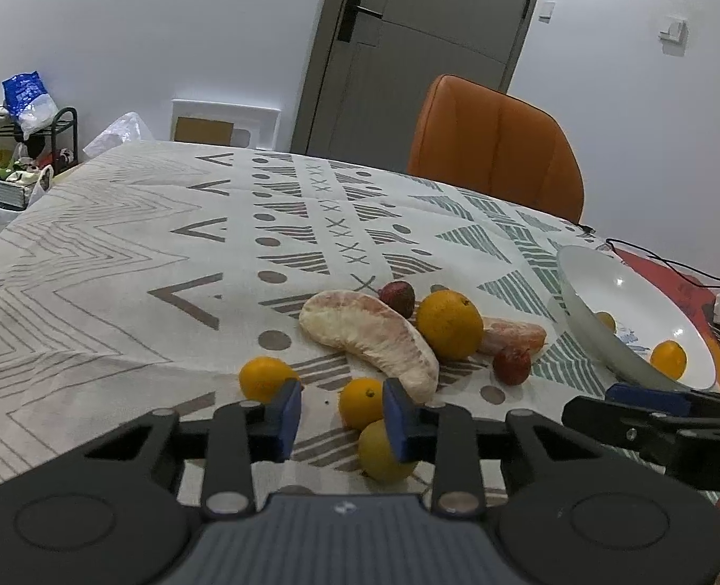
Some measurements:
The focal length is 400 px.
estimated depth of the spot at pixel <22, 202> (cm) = 105.3
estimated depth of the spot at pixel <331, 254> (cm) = 29.0
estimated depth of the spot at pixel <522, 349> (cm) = 23.5
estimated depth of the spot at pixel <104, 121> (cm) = 133.8
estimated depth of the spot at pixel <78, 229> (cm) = 24.0
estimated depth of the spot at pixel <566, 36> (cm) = 117.0
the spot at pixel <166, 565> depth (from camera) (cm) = 4.1
